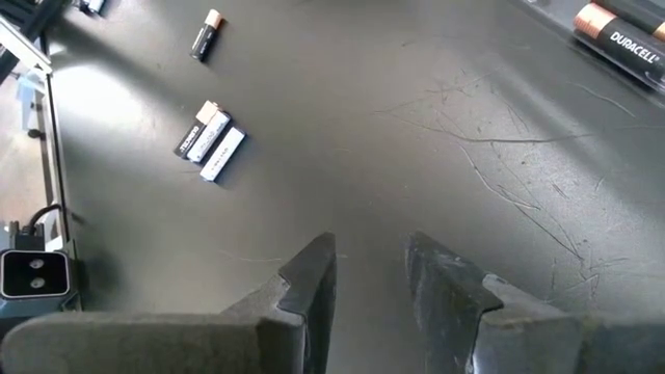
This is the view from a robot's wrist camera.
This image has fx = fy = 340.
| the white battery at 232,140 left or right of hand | Left. |
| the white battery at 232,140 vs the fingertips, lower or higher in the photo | Higher. |
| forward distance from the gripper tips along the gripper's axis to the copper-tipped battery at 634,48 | 53 mm. |
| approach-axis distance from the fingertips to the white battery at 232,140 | 139 mm. |
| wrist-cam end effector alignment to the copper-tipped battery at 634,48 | 113 mm to the right, 62 mm up. |
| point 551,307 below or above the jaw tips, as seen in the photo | Below. |
